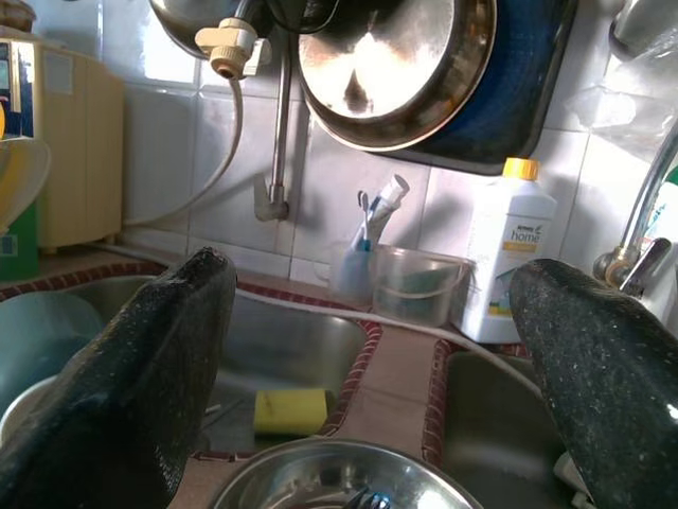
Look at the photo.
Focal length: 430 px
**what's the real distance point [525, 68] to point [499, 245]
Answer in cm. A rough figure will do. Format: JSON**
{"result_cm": 21}

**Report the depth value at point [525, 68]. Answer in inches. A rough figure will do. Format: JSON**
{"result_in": 20}

